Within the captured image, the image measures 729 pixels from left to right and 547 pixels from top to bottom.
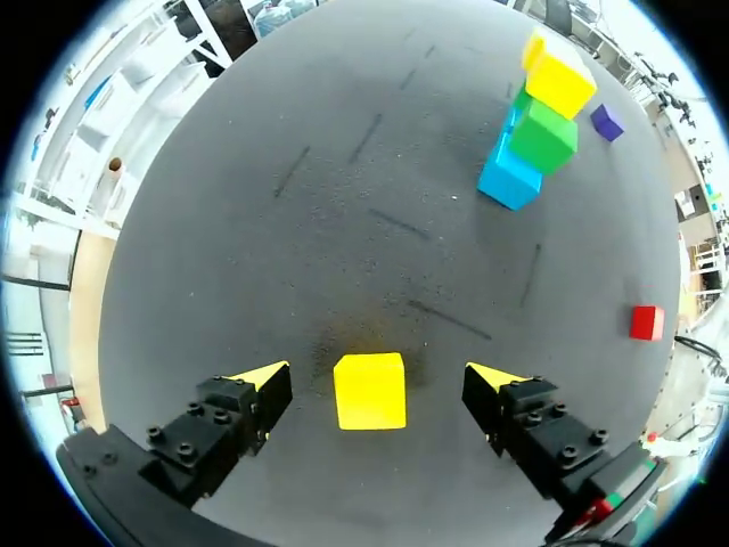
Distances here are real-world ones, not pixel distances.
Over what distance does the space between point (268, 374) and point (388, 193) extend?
11.3cm

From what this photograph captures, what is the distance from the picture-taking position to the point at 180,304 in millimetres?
128

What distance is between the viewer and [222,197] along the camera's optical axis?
0.14 meters

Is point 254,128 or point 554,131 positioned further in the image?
point 254,128

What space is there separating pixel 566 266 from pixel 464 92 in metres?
0.16

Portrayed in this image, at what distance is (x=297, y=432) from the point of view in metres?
0.12

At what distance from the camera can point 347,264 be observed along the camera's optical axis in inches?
5.08

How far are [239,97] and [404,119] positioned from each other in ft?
0.51

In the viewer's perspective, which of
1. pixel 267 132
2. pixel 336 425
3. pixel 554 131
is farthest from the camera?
pixel 267 132

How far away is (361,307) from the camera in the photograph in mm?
127

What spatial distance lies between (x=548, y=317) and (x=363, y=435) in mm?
136

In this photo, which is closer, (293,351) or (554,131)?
(554,131)

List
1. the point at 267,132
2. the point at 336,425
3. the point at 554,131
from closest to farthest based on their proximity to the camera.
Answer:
the point at 554,131, the point at 336,425, the point at 267,132

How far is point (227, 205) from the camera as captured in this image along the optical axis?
0.441ft

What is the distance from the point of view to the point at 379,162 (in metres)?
0.14

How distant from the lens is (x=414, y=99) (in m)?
0.14

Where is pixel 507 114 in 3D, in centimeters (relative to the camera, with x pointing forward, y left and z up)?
(14.0, -10.8, 13.5)

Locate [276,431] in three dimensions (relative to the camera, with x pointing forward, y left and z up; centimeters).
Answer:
(11.9, 6.3, -9.6)

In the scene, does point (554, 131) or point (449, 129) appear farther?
point (449, 129)

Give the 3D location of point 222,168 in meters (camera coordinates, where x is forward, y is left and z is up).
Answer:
(0.138, 0.114, 0.082)

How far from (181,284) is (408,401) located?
0.17 m

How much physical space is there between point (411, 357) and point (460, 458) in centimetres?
8.2

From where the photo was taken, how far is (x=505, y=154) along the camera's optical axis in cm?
10.4
